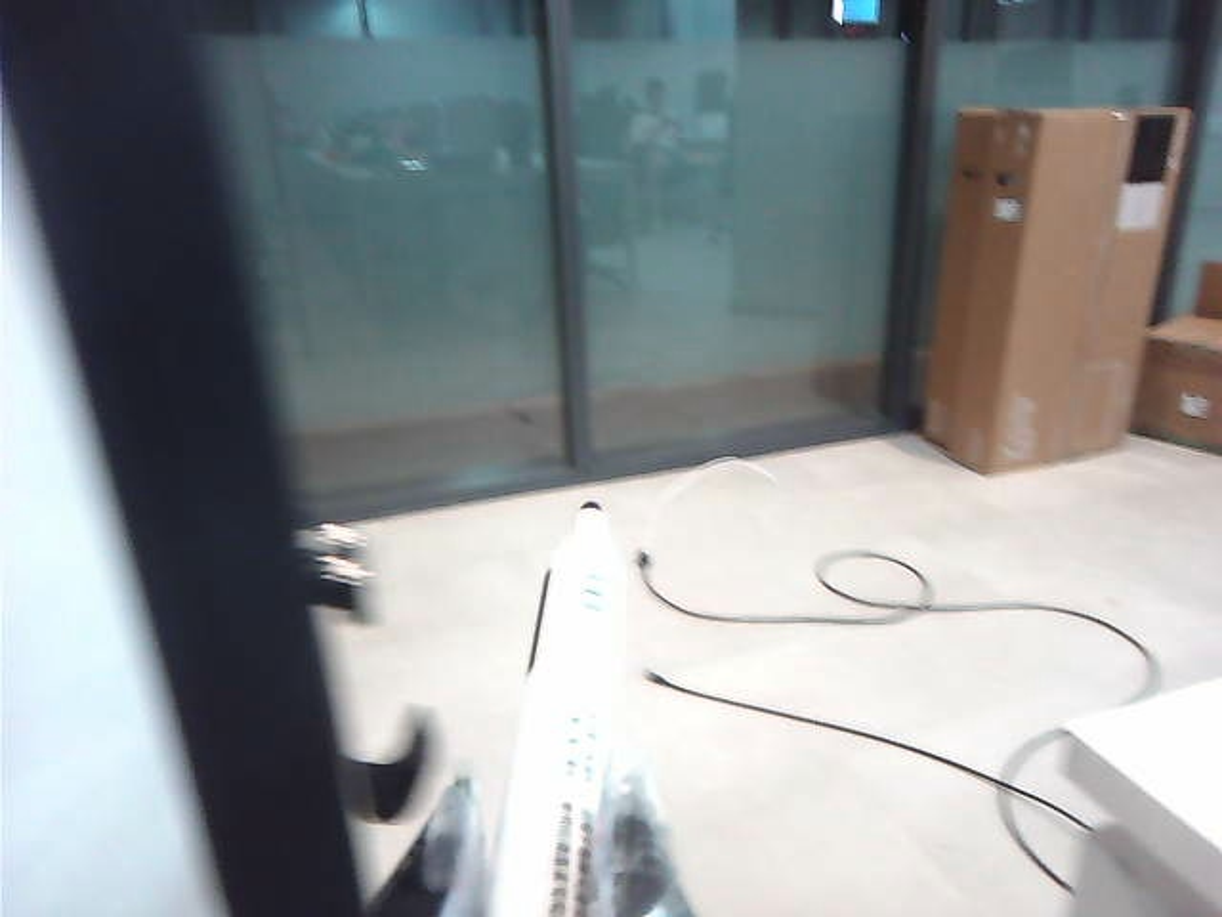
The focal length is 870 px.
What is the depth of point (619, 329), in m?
2.310
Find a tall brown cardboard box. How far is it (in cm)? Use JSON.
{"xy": [1045, 270], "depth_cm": 237.0}
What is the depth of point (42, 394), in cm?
16.1
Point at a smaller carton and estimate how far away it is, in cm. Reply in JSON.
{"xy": [1184, 383], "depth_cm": 268.4}
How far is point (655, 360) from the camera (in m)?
2.385
